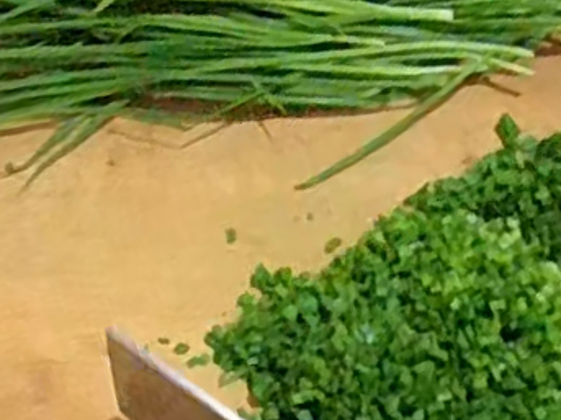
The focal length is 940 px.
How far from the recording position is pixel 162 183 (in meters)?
0.479

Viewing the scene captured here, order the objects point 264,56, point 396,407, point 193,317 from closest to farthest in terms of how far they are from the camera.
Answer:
point 396,407, point 193,317, point 264,56

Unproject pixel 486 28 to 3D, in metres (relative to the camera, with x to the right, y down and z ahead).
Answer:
(0.110, -0.097, 0.508)

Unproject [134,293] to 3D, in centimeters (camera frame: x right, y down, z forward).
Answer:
(-7.1, 4.0, 45.5)

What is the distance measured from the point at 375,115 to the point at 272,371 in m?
0.151

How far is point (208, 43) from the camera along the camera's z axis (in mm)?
495

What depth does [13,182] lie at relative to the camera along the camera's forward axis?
477 mm

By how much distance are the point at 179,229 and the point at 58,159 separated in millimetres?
74

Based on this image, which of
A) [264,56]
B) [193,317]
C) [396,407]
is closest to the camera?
[396,407]

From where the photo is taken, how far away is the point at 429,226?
0.457 m

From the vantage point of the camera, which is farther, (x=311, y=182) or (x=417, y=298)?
(x=311, y=182)

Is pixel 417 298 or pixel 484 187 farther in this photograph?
pixel 484 187

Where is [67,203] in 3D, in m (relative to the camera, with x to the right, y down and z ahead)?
(-0.107, -0.003, 0.473)

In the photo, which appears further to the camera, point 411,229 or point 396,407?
point 411,229

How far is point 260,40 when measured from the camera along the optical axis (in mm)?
496

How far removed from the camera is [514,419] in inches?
16.03

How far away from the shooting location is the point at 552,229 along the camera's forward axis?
456 mm

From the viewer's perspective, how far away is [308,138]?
1.622 ft

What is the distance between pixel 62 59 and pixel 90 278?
0.119 metres

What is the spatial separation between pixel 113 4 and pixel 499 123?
213 mm

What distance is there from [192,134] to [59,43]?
0.085 metres

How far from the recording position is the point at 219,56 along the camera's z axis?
49.5 cm

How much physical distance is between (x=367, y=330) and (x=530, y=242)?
9.8 cm
